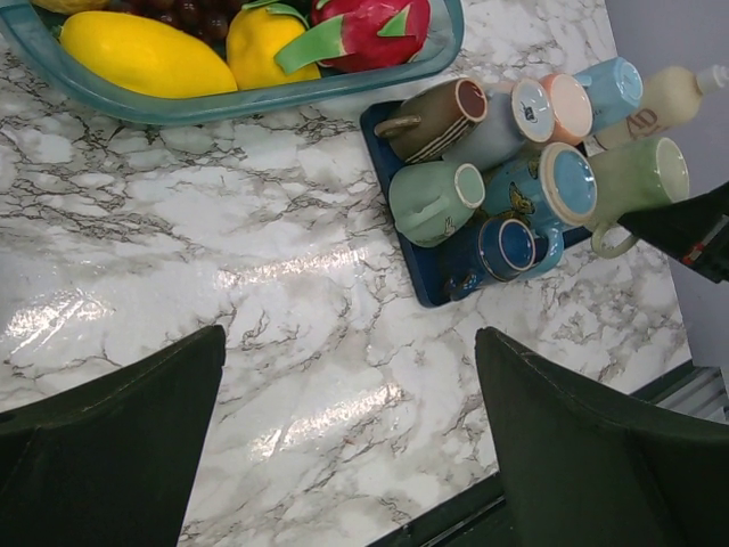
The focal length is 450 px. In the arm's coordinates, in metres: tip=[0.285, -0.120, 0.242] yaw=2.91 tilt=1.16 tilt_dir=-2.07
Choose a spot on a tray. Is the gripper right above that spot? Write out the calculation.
Tray: pixel (427, 286)
Going straight down, the gripper lands at: (207, 358)
Gap right in the image ≈ 0.208 m
Gap up in the image ≈ 0.075 m
Image right, in the arm's axes = (cos(yaw), sin(yaw)) = (cos(2.91), sin(2.91)) = (-0.973, 0.230)
Image up, in the arm's axes = (-sin(yaw), cos(yaw)) = (-0.230, -0.973)
Move = gap right * image right + gap up * image up = 0.208 * (-0.973, 0.230) + 0.075 * (-0.230, -0.973) = (-0.220, -0.025) m
New position = tip + move = (0.285, -0.120) + (-0.220, -0.025) = (0.065, -0.145) m
Distance to move = sqrt((-0.220)^2 + (-0.025)^2) = 0.221 m
Lined up (within 0.02 m)? 0.221 >= 0.02, so no
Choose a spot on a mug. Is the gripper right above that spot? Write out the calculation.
Mug: pixel (638, 184)
Going straight down, the gripper lands at: (207, 358)
Gap right in the image ≈ 0.366 m
Gap up in the image ≈ 0.169 m
Image right, in the arm's axes = (cos(yaw), sin(yaw)) = (cos(2.91), sin(2.91)) = (-0.973, 0.230)
Image up, in the arm's axes = (-sin(yaw), cos(yaw)) = (-0.230, -0.973)
Move = gap right * image right + gap up * image up = 0.366 * (-0.973, 0.230) + 0.169 * (-0.230, -0.973) = (-0.395, -0.080) m
New position = tip + move = (0.285, -0.120) + (-0.395, -0.080) = (-0.110, -0.200) m
Distance to move = sqrt((-0.395)^2 + (-0.080)^2) = 0.403 m
Lined up (within 0.02 m)? 0.403 >= 0.02, so no
